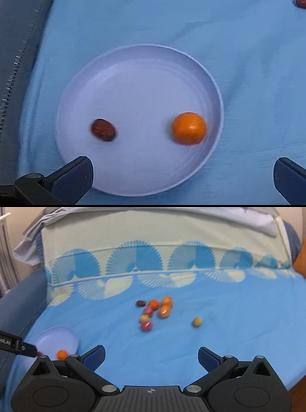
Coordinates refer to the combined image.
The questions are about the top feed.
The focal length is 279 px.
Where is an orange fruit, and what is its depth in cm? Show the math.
Pixel: (189, 128)
Edge pixels: (170, 128), (207, 128)
Span in pixels = 207 − 170 = 37 px
Physical span ≈ 4.0 cm
Distance = focal length × physical span / span in pixels = 279 × 4.0 / 37 = 30.2 cm
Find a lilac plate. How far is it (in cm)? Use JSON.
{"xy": [133, 66], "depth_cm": 36.7}
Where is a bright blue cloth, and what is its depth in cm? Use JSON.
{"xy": [287, 111], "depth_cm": 33.4}
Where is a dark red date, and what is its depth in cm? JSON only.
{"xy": [103, 129], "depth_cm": 30.8}
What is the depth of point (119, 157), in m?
0.31
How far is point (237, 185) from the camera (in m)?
0.29
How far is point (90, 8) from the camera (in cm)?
45.3
